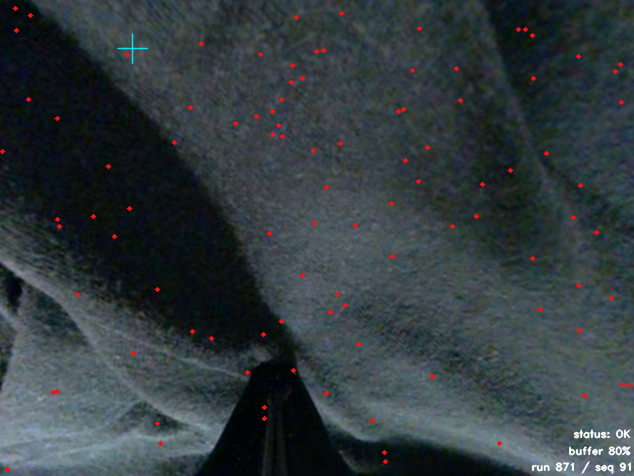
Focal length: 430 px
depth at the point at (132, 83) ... 60 mm.
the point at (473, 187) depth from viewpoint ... 66 mm.
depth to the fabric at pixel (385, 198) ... 68 mm.
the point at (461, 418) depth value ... 101 mm.
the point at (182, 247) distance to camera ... 76 mm.
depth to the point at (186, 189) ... 71 mm.
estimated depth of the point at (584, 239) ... 74 mm.
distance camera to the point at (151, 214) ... 71 mm.
